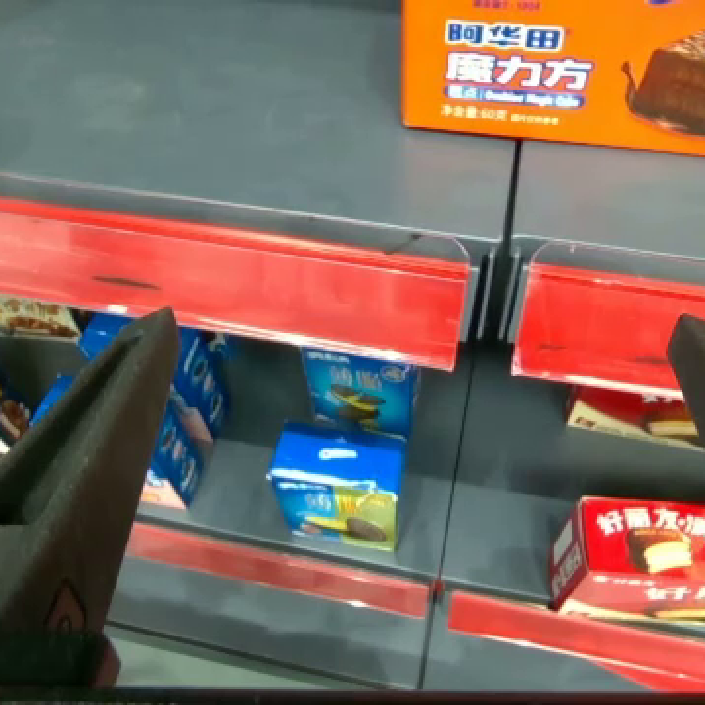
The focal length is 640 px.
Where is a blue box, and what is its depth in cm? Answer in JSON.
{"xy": [335, 472], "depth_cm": 47.8}
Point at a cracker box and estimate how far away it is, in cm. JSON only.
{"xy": [649, 557], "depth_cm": 45.2}
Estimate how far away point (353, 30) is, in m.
0.29
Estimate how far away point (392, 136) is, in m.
0.25
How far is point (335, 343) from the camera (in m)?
0.24
